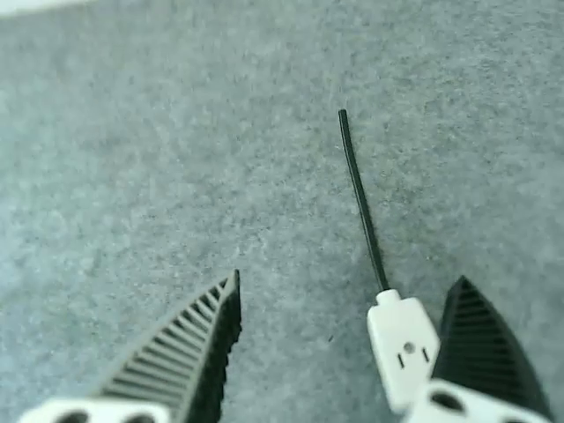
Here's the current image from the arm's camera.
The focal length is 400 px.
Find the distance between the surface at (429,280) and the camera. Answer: Looks like 224 mm.
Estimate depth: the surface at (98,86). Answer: Close to 337 mm.
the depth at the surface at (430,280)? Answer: 224 mm from the camera.
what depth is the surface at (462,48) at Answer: That's 290 mm.
